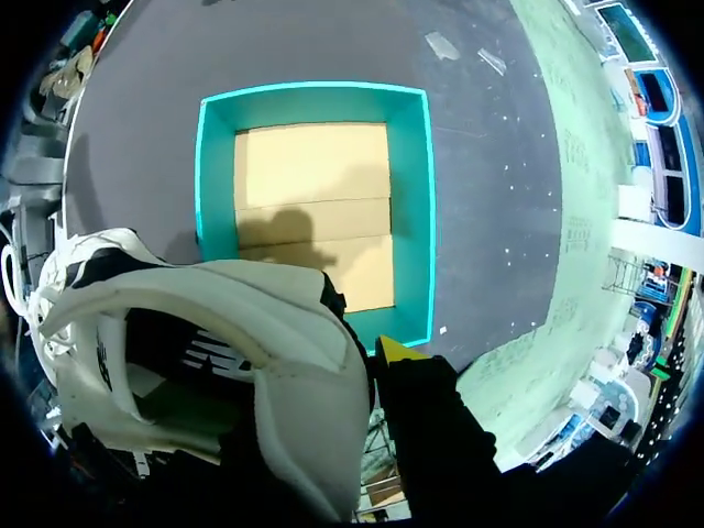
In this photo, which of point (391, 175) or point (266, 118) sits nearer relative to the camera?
point (266, 118)

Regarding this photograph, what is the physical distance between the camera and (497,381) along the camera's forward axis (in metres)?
1.765

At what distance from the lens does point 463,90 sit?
0.405m

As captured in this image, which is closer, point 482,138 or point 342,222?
point 342,222

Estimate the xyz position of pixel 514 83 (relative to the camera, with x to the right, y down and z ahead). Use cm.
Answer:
(46.1, -50.1, 42.7)

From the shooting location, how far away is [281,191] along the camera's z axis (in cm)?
37.1

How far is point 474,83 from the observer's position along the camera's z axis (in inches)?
16.00

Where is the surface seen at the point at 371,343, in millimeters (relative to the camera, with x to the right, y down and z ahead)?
(21, 134, 329)

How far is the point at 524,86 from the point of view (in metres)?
0.435

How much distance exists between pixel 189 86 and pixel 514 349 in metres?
2.632

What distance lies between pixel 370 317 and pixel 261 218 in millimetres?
261

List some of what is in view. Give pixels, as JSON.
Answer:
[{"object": "lifted shoe", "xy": [254, 331]}]

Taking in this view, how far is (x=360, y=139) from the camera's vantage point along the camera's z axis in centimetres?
37.9

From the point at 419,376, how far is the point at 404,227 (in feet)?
1.043

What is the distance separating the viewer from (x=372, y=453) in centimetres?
128.2

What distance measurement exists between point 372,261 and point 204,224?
0.945 feet

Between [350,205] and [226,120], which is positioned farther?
[350,205]

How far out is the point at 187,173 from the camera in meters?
0.328
